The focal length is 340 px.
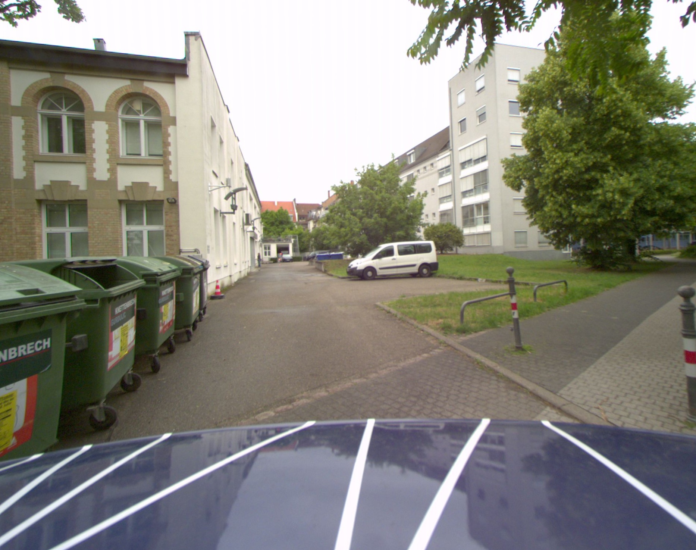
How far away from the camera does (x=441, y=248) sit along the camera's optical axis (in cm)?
3265

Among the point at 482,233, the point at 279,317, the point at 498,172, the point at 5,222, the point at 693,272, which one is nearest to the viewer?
the point at 279,317

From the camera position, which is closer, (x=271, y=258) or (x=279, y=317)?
(x=279, y=317)

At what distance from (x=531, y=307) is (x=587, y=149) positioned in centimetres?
1079

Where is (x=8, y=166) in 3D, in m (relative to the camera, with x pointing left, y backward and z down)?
(9.78, -10.42, -3.17)

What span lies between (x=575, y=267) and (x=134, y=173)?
22.7m

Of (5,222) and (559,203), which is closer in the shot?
(5,222)

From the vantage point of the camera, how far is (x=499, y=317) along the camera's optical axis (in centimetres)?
658

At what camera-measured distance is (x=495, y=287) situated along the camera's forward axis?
12.0 metres

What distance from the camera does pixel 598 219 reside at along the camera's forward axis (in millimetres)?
13372

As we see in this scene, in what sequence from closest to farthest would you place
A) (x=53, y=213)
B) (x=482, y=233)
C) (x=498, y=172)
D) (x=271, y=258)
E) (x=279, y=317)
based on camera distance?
(x=279, y=317)
(x=53, y=213)
(x=498, y=172)
(x=482, y=233)
(x=271, y=258)

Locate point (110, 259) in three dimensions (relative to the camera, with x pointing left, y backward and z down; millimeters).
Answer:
(7283, -11137, -531)

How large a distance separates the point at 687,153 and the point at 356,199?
21.0 m

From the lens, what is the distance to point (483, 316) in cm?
681

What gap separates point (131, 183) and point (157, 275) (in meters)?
7.74

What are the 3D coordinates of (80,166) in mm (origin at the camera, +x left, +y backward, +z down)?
(8113, -10805, -3354)

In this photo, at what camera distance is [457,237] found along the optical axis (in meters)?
31.3

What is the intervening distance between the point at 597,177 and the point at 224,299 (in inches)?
626

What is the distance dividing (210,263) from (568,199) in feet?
54.2

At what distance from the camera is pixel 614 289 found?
10043 millimetres

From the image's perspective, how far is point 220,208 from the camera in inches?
573

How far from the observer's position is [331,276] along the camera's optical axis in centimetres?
2312

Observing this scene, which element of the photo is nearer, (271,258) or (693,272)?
(693,272)
